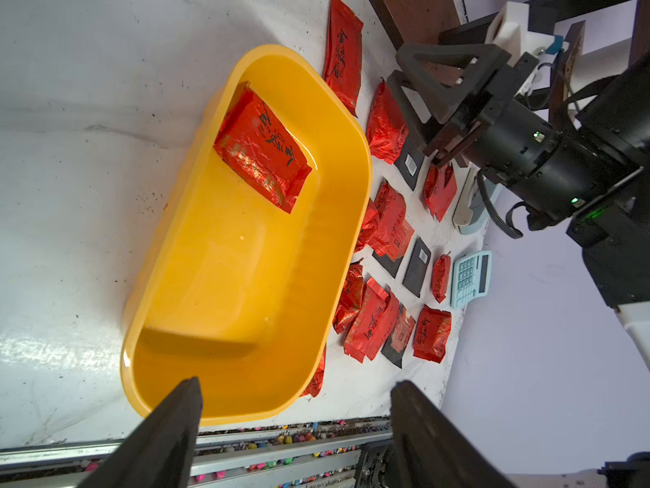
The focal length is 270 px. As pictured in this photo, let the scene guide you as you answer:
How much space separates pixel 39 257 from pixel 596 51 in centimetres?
66.0

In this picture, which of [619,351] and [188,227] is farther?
[619,351]

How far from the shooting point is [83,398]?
0.17 m

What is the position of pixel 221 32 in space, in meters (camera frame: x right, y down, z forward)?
(-0.084, -0.158, 0.210)

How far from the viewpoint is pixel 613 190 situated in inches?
9.49

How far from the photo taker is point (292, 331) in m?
0.27

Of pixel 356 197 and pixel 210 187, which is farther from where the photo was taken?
pixel 356 197

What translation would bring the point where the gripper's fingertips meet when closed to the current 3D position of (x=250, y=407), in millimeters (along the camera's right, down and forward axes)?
(-50, 70, 115)

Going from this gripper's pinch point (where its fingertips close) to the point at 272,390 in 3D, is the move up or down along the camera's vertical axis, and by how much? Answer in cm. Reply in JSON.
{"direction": "down", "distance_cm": 7.0}

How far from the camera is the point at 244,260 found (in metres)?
0.25

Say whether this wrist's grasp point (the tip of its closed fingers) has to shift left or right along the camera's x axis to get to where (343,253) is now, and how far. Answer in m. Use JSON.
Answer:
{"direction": "right", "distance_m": 0.025}

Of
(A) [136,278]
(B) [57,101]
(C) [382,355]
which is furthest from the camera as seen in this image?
(C) [382,355]

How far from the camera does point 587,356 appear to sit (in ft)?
2.22

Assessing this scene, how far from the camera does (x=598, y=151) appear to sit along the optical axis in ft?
0.79

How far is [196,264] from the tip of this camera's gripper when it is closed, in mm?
161

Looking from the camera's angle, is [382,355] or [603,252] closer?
[603,252]

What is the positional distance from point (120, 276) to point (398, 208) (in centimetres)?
34.4

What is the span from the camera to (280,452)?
1.097 feet

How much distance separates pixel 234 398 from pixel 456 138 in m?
0.28

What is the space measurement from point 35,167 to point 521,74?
1.124ft

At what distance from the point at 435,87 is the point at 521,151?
90 millimetres

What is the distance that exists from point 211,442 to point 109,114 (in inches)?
11.52

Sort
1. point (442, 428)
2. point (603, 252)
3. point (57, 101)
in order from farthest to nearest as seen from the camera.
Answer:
point (603, 252)
point (57, 101)
point (442, 428)

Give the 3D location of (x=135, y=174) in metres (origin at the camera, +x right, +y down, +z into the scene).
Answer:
(-0.133, -0.046, 0.180)

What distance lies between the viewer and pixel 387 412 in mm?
534

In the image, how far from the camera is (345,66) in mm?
302

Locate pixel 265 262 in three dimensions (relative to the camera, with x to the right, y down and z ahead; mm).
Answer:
(-61, 17, 270)
